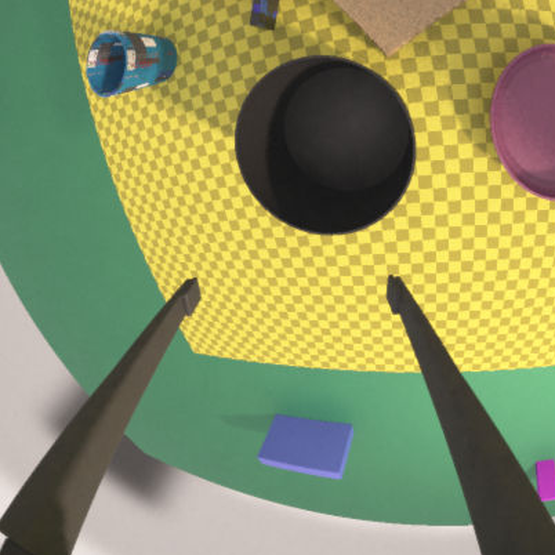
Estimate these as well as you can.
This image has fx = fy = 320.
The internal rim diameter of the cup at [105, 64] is 54 millimetres.
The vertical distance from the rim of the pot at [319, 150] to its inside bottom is 78 millimetres.
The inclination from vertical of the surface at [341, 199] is 3 deg.
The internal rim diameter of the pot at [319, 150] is 106 millimetres.
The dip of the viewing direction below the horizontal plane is 48 deg.
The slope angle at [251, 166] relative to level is 90 deg.
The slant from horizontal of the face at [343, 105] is 0 deg.
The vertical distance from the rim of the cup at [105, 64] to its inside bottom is 67 millimetres.
